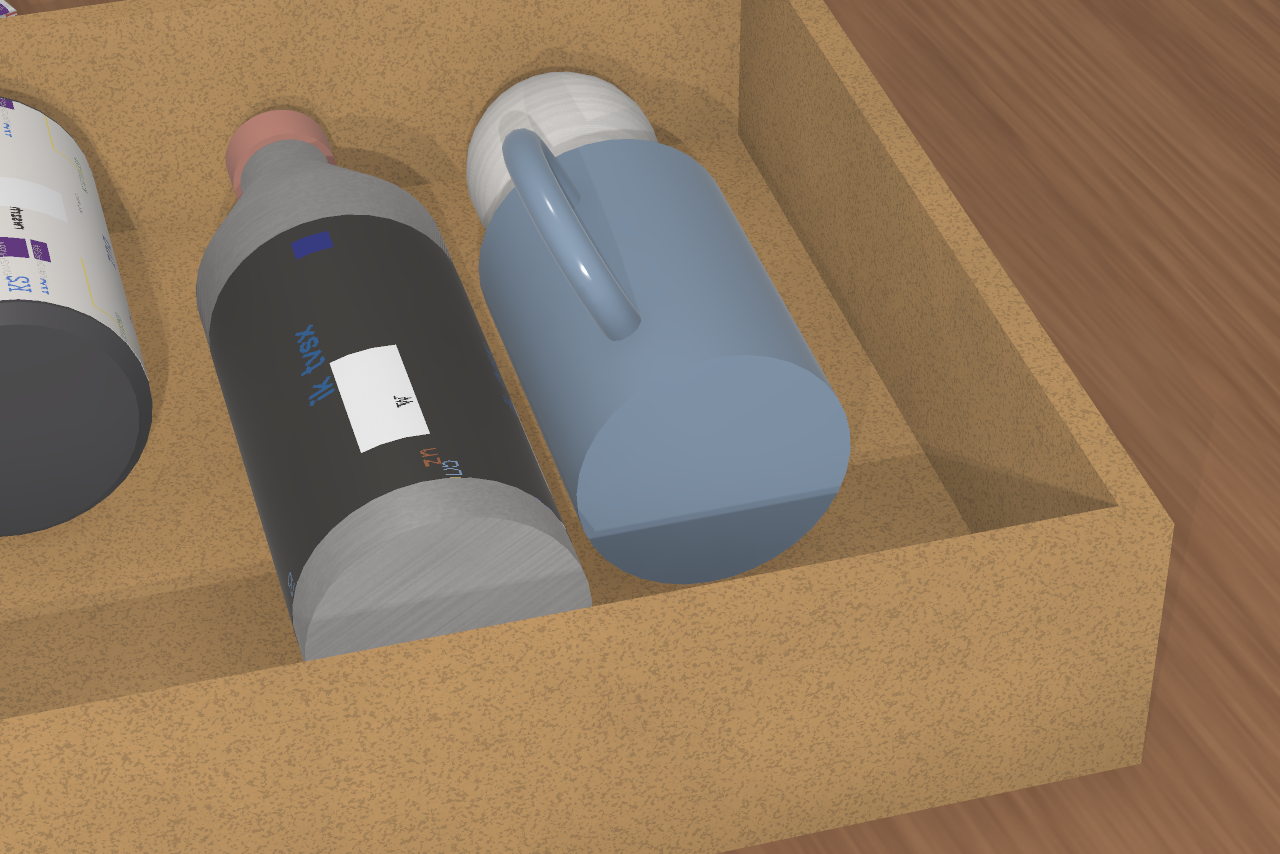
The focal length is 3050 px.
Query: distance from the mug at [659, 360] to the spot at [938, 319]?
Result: 9.0 centimeters
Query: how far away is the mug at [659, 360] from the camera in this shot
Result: 74.1 centimeters
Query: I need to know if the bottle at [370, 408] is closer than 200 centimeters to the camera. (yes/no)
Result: yes
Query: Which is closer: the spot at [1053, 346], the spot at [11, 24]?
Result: the spot at [1053, 346]
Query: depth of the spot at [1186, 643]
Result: 76.8 centimeters
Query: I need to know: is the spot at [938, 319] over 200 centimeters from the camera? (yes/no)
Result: no
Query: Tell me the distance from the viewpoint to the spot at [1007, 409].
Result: 75.4 centimeters
